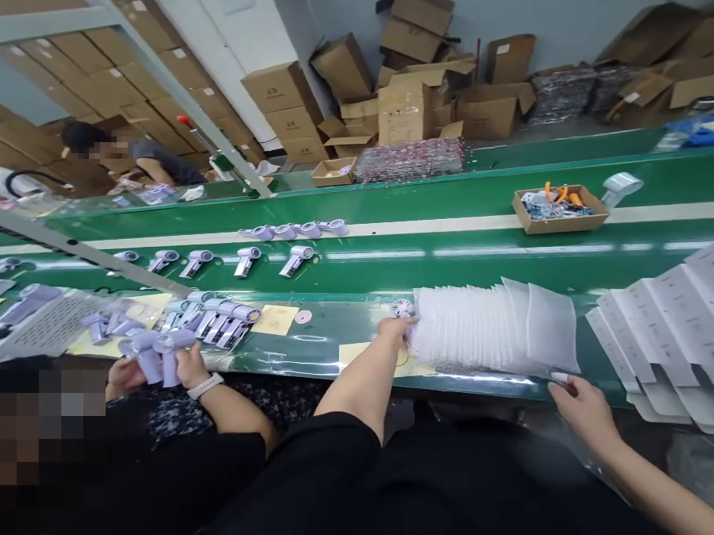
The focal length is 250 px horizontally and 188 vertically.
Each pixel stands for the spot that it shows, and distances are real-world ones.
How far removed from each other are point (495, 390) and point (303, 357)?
0.456 metres

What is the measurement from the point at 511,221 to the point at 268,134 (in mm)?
3217

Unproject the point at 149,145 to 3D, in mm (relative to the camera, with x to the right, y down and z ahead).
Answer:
(-1393, -1096, 1779)

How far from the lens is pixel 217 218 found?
5.433 ft

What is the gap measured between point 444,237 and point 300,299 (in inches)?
21.62

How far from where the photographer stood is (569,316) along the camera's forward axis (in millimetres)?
547

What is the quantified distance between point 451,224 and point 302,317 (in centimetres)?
62.9

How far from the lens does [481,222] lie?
0.815m

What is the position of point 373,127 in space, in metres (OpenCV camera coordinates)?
(0.198, -2.080, 2.765)

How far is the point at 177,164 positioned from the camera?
5.955 feet

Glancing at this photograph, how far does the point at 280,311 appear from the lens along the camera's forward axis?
0.766 meters

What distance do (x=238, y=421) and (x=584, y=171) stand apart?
165.3 centimetres

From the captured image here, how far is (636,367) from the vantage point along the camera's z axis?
40.2 centimetres

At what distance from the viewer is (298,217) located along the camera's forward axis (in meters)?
1.391

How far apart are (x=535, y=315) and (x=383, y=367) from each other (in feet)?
1.260

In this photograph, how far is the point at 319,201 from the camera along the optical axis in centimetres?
122.9

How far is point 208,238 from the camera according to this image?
3.489 ft

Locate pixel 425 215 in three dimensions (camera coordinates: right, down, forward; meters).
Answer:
(0.363, -0.359, 1.285)
